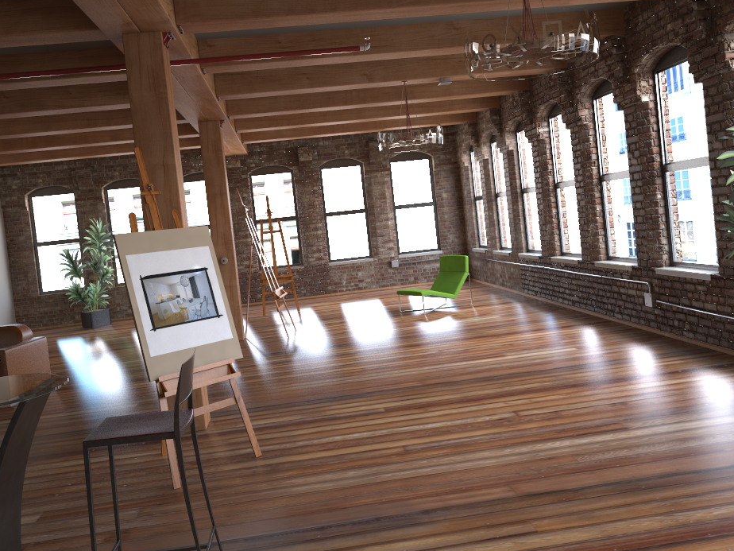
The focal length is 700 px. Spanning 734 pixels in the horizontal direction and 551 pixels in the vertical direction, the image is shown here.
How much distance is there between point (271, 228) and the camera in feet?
42.2

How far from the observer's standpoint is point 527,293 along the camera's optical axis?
11399 mm

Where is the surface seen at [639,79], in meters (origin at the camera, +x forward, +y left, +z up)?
(7.11, -2.78, 2.00)

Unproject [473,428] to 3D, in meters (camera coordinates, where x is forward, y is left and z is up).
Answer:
(4.85, -0.73, -1.04)

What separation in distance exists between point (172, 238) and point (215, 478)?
1.57 meters

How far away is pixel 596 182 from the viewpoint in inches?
340

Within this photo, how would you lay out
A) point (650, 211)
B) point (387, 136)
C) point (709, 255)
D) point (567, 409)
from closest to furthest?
point (567, 409)
point (709, 255)
point (650, 211)
point (387, 136)

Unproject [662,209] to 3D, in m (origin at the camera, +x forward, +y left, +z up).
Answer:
(7.21, -3.04, 0.68)

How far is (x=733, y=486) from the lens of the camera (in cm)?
350

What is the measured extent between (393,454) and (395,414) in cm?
90

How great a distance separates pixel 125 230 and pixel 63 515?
11145 mm

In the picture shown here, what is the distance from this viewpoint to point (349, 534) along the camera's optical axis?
3.42 m

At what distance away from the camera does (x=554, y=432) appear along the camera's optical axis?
458 centimetres

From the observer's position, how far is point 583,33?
3910 mm

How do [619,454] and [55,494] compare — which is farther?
[55,494]

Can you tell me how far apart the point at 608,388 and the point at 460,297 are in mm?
6678

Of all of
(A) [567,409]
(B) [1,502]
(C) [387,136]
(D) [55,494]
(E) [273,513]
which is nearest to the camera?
(B) [1,502]

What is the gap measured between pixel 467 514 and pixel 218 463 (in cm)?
188

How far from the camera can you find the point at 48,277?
14.3 meters

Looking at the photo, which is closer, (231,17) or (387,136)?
(231,17)

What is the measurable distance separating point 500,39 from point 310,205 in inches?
429

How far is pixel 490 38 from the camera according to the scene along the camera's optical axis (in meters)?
3.97
